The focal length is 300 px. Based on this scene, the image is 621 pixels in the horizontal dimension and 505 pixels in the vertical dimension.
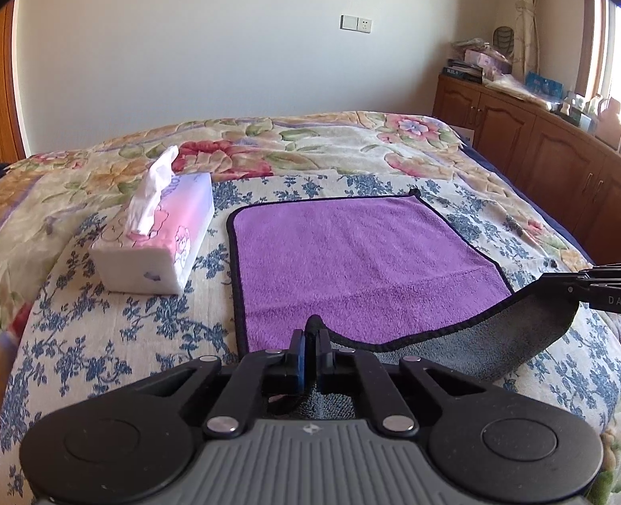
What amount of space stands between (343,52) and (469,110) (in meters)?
0.742

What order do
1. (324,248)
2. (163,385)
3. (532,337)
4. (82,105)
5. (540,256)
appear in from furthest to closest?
1. (82,105)
2. (540,256)
3. (324,248)
4. (532,337)
5. (163,385)

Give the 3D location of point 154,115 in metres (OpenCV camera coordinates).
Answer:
(-0.803, -0.719, 1.272)

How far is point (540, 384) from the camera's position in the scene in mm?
183

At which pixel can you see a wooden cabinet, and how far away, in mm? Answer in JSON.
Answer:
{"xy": [549, 151], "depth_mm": 896}

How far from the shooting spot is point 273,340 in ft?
0.693

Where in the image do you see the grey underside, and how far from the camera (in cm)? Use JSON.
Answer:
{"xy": [489, 351], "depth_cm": 18.9}

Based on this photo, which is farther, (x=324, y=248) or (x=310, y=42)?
(x=310, y=42)

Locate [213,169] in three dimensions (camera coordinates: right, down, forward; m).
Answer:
(-0.186, -0.160, 0.538)

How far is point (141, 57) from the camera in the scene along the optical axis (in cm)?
105.7

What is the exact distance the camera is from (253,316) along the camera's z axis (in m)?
0.229

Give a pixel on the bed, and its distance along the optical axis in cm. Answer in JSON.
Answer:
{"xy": [389, 151], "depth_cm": 66.5}

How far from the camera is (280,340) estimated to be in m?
0.212

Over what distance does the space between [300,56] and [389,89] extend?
0.553 metres

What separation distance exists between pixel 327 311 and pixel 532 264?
0.948 ft

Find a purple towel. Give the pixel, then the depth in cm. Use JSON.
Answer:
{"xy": [350, 255], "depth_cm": 30.6}

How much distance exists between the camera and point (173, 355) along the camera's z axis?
0.199 metres

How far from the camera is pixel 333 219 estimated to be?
0.363 meters

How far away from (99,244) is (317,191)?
11.95 inches

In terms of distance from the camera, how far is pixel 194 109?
52.12 inches

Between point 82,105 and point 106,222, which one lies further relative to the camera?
point 82,105
